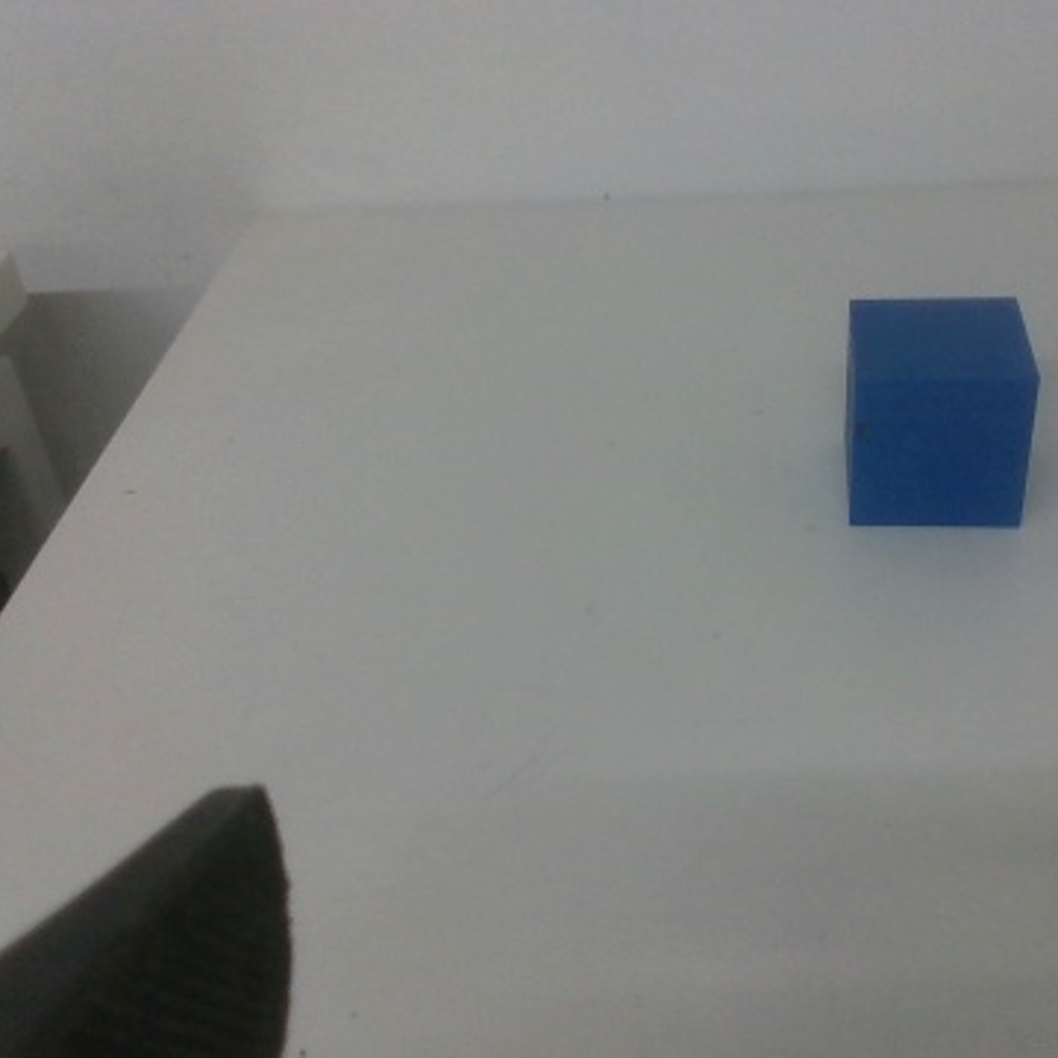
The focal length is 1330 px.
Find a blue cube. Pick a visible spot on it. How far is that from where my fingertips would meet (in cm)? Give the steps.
Where the fingertips would meet: pixel (701, 876), depth ~ 11.9 cm
Blue cube: pixel (941, 365), depth ~ 35.4 cm
Ahead = object depth - fingertip depth = 35.4 - 11.9 = 23.5 cm
Right of the fingertips ~ 7.2 cm
Down from the fingertips ~ -7.5 cm
Total distance = sqrt(ahead**2 + right**2 + down**2) = sqrt(23.5**2 + 7.2**2 + (-7.5)**2) = 25.7 cm
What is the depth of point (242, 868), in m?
0.108
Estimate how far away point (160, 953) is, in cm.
9.4
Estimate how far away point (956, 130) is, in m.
0.584
